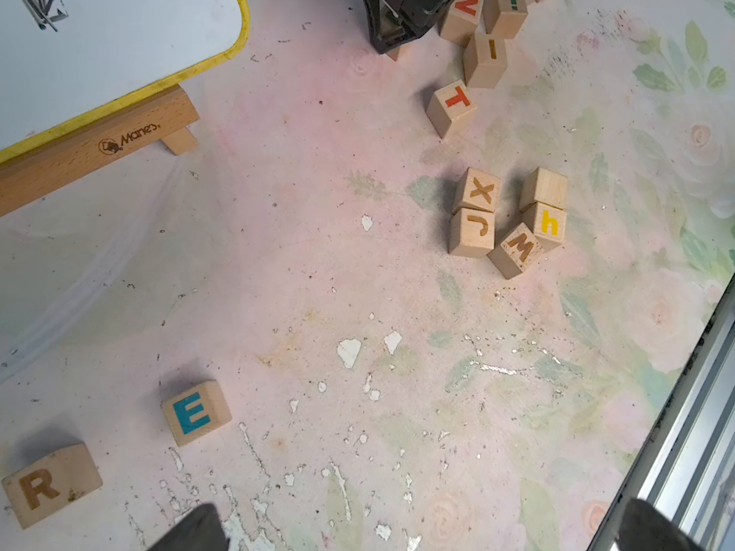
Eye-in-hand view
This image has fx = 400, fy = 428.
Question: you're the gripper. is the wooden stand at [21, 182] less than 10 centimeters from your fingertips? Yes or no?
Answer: No

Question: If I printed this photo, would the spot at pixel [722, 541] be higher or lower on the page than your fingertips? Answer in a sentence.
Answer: In the photo, the spot at pixel [722, 541] appears lower than the fingertips.

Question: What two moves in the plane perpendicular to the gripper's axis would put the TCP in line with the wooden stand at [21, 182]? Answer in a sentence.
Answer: Aligning the claw with the wooden stand at [21, 182] in the end effector's frame takes 23.2 centimeters left and 2.8 centimeters up.

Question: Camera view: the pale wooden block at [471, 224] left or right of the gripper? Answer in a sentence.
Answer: To reach the pale wooden block at [471, 224], the hand has to go right.

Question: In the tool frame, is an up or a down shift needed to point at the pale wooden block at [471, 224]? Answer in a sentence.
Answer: For pointing at the pale wooden block at [471, 224], the required vertical shift in the gripper's frame is down.

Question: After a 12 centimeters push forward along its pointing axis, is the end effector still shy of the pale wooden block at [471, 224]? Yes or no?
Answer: Yes

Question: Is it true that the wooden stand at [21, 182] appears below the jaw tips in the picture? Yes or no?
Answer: No.

